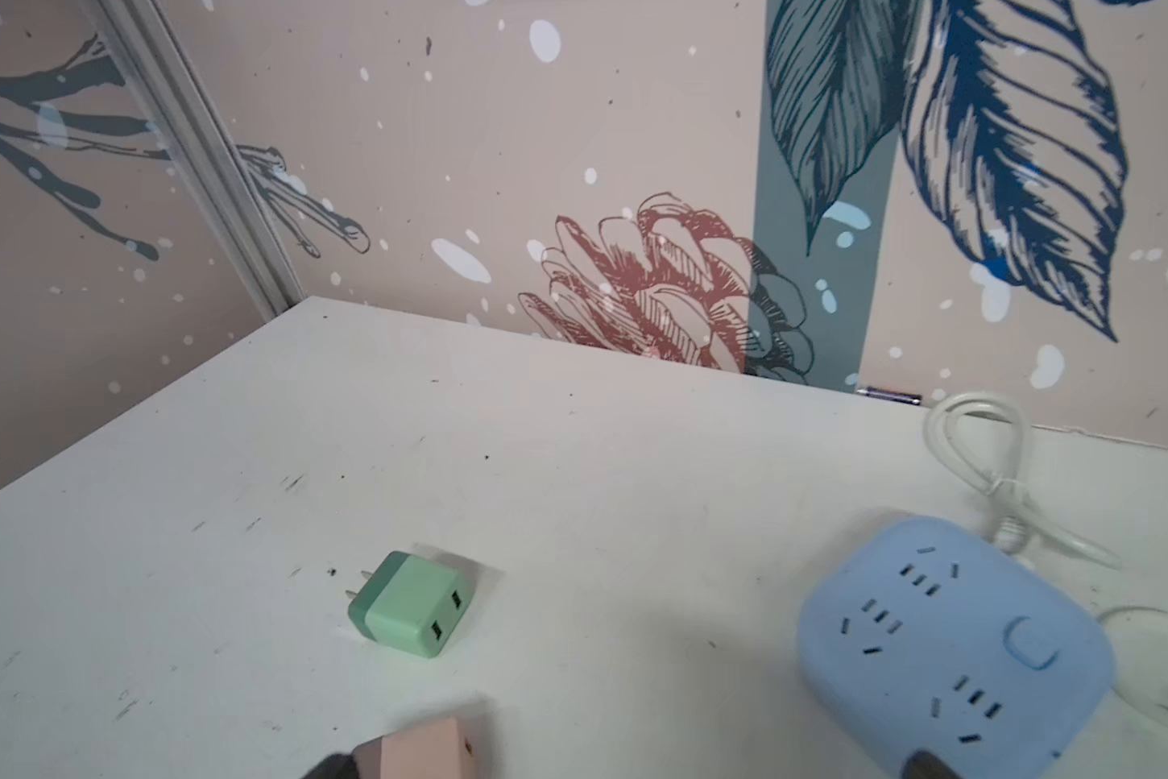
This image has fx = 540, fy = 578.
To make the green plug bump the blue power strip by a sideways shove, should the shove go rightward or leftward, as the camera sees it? Rightward
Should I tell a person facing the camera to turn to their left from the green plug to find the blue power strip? Yes
